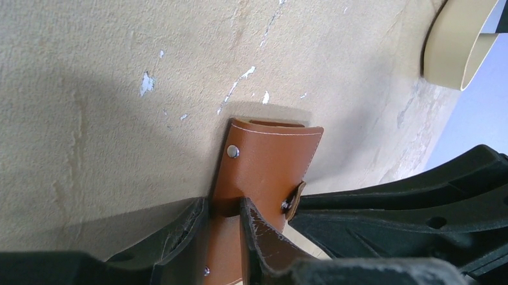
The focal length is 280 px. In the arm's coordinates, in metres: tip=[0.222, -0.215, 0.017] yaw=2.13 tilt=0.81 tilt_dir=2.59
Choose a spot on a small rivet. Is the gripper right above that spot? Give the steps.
Small rivet: pixel (233, 151)
Where the gripper would land: (222, 202)
Error right in the image: about 0.008 m
Error up in the image: about 0.028 m
Image right, in the arm's axes = (cos(yaw), sin(yaw)) = (cos(2.13), sin(2.13)) = (-0.531, 0.848)
Image up, in the arm's axes = (-sin(yaw), cos(yaw)) = (-0.848, -0.531)
Move = error right * image right + error up * image up = 0.008 * (-0.531, 0.848) + 0.028 * (-0.848, -0.531) = (-0.028, -0.008) m
Target = tip + move = (0.222, -0.215) + (-0.028, -0.008) = (0.194, -0.223) m
Length of the move = sqrt((-0.028)^2 + (-0.008)^2) = 0.029 m
Lined up (within 0.02 m)? 0.029 >= 0.02, so no
